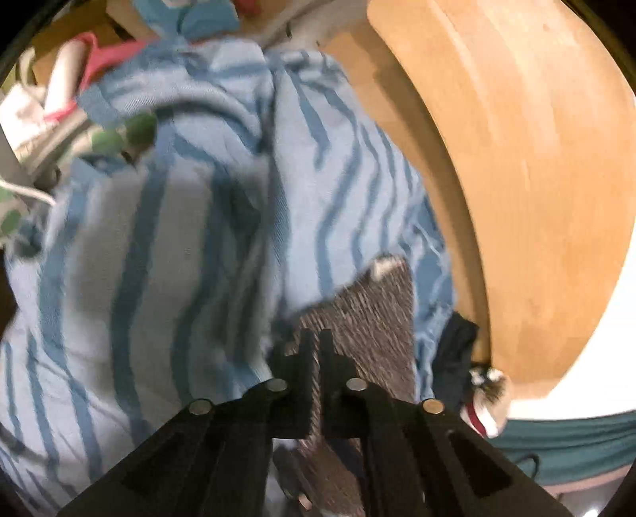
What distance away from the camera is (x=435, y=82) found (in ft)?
0.502

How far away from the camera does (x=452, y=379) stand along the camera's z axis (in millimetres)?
359

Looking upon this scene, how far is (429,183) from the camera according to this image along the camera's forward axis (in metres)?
0.265

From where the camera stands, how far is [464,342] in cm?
37.0

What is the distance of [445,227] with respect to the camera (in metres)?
0.305
